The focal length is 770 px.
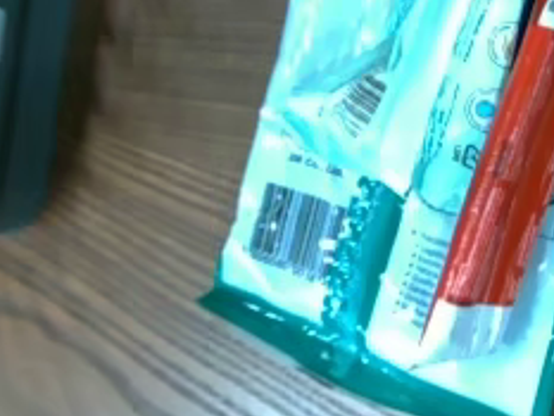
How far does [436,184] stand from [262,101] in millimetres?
104

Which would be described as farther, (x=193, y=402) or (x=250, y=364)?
(x=193, y=402)

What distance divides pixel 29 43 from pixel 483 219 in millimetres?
261

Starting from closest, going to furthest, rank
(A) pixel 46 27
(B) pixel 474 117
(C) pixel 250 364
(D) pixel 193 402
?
1. (B) pixel 474 117
2. (C) pixel 250 364
3. (D) pixel 193 402
4. (A) pixel 46 27

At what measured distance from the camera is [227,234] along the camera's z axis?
1.100 feet

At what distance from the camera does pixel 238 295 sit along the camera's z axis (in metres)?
0.31

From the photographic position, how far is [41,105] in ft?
1.30

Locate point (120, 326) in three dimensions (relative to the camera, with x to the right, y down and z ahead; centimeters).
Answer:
(-7.6, 5.7, 38.1)

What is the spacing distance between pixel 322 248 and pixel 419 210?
0.04 metres

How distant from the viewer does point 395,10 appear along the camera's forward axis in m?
0.24

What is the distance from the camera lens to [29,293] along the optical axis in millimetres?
427

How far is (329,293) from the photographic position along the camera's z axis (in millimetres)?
284

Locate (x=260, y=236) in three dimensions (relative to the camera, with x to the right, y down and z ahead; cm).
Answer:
(-0.6, 1.1, 30.0)

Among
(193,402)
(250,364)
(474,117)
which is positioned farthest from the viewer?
(193,402)

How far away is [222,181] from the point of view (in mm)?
336

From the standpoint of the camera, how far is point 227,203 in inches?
13.19

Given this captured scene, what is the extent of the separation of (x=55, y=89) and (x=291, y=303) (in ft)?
0.62

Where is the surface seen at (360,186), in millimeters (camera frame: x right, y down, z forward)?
(30, -8, 277)

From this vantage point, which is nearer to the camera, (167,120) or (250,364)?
(250,364)

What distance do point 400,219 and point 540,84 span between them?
79 mm

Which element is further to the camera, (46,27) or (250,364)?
(46,27)

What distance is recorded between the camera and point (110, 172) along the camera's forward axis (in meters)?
0.38

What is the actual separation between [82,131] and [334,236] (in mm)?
173
